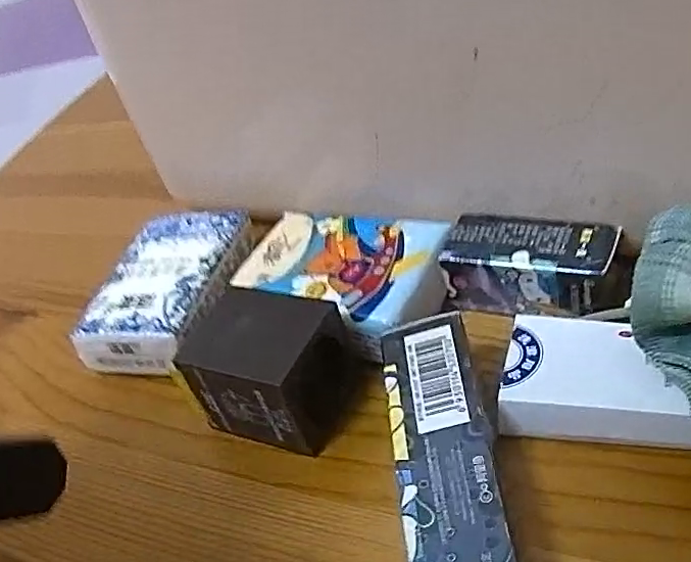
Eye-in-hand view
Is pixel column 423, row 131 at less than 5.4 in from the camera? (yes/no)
no

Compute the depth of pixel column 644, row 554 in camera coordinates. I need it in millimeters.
165 mm

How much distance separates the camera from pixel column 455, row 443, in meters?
0.177 m

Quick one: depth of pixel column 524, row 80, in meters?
0.198 m

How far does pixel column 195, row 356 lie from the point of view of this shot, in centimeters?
21.4 cm

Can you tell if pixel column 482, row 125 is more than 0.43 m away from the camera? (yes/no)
no

